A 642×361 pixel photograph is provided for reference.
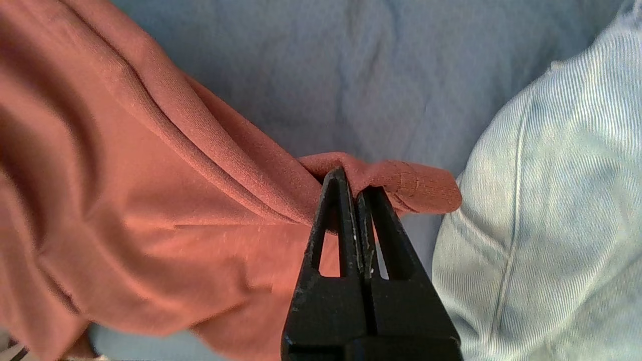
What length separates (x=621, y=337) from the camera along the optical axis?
19.4 centimetres

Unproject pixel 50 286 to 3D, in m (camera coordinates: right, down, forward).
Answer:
(-0.255, 0.098, 0.298)

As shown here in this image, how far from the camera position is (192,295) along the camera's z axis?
26.4cm

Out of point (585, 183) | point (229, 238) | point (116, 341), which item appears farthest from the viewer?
point (116, 341)

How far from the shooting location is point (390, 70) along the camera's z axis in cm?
23.7

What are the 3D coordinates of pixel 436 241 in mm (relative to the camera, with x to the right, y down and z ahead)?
(84, 45, 240)

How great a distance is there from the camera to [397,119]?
0.785ft

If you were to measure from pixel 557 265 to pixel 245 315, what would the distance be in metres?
0.226

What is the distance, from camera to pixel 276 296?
260mm

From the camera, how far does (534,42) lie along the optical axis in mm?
210

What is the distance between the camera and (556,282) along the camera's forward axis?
0.599ft

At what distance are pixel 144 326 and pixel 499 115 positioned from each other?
0.327 metres

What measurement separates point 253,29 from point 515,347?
26.8cm

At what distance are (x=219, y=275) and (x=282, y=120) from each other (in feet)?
0.440

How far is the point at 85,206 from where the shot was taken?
270mm

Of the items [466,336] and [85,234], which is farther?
[85,234]

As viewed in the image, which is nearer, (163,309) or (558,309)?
(558,309)

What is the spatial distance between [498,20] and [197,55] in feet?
0.721

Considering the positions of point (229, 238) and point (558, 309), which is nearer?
point (558, 309)

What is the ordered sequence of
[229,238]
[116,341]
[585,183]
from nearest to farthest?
[585,183], [229,238], [116,341]

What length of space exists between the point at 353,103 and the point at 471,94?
0.272ft

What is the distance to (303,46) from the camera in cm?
24.1

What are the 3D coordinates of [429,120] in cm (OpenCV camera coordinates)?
(7.8, -4.4, 23.5)
